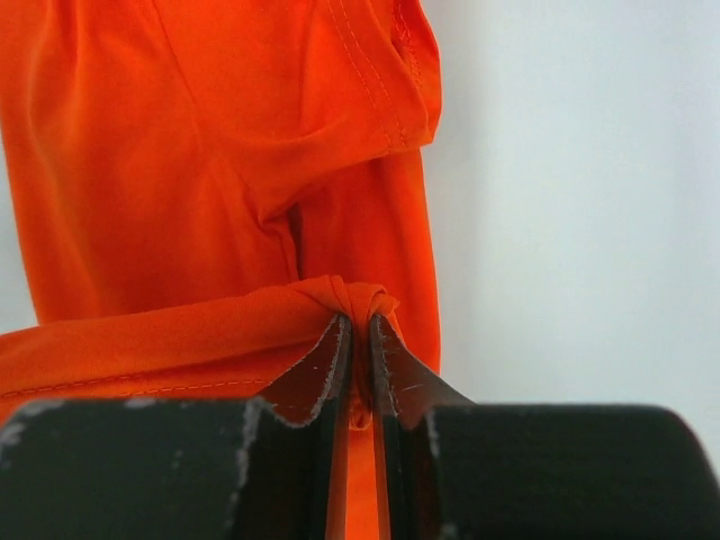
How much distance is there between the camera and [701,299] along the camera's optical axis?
0.689ft

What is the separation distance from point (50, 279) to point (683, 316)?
30.6cm

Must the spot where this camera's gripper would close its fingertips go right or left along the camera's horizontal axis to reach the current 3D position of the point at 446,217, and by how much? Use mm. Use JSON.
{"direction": "right", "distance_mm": 39}

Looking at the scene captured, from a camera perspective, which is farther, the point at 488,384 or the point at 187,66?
the point at 488,384

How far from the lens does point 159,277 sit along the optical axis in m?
0.204

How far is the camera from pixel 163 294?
206 mm

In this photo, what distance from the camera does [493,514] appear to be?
30mm

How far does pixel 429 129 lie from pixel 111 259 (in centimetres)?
15.4

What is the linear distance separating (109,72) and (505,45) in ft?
0.577

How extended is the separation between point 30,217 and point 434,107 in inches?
7.58

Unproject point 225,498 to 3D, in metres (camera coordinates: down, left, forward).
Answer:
(0.016, 0.010, 0.030)

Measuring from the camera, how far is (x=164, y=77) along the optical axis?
19.1 centimetres

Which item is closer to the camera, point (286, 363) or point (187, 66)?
point (286, 363)

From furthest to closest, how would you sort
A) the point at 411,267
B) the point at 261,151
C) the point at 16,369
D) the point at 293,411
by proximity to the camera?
the point at 411,267 → the point at 261,151 → the point at 16,369 → the point at 293,411

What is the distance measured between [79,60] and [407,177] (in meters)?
0.150

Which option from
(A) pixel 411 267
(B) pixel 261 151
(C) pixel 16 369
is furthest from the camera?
(A) pixel 411 267

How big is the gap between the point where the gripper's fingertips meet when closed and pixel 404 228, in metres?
0.065

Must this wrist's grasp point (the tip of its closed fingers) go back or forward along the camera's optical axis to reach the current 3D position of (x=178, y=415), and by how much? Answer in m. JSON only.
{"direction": "back", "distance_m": 0.115}

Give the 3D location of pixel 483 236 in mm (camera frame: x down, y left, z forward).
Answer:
(-17, -56, 209)

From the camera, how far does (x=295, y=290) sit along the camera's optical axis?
150mm

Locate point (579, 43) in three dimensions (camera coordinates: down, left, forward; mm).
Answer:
(-105, -98, 198)

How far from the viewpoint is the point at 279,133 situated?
183 millimetres

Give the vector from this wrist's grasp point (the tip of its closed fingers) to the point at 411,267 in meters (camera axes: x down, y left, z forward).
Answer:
(-0.020, -0.022, 0.052)

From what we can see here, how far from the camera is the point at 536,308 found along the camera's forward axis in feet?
0.697

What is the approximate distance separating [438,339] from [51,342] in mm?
153

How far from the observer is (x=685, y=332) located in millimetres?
212

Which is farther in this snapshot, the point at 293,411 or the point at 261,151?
the point at 261,151
